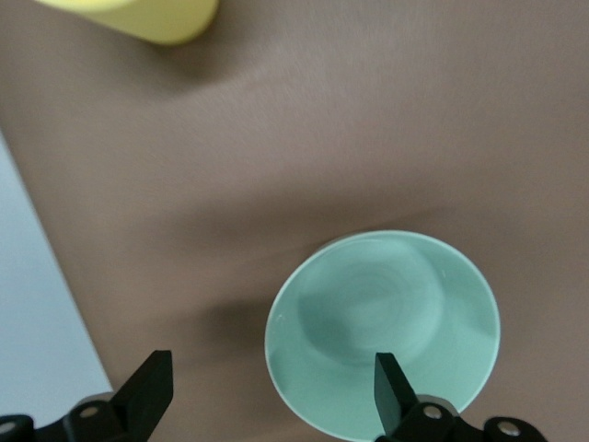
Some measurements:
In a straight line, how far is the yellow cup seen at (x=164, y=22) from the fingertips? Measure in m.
0.151 metres
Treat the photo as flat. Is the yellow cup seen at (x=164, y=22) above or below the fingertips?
above
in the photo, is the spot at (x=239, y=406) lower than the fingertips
yes
